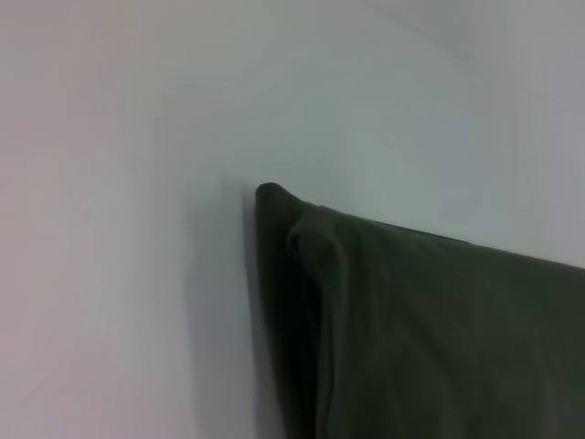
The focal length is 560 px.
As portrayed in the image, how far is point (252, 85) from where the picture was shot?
276 millimetres

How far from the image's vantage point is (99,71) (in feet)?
0.747

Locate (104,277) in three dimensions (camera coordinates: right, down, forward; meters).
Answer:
(-0.061, 0.018, 0.188)

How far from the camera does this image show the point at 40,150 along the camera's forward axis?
0.197 metres

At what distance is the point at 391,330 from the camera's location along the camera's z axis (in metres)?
0.237

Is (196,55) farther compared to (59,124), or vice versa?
(196,55)

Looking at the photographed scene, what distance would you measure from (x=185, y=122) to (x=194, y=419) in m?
0.123

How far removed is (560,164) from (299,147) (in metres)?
0.275

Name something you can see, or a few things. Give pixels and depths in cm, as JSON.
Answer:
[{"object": "shirt", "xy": [420, 339], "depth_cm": 24.5}]

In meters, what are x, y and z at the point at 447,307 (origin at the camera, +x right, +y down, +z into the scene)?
(0.076, 0.040, 0.265)

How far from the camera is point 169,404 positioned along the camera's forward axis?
0.181m

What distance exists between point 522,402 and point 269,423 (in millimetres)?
138

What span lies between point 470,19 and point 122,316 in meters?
0.417

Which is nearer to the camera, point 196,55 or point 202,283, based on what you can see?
point 202,283

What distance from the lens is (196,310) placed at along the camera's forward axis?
20.2 cm

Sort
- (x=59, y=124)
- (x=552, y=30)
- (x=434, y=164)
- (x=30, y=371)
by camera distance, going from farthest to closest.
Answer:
(x=552, y=30), (x=434, y=164), (x=59, y=124), (x=30, y=371)

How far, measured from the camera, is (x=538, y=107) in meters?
0.479

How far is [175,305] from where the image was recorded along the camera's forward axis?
19.8 centimetres
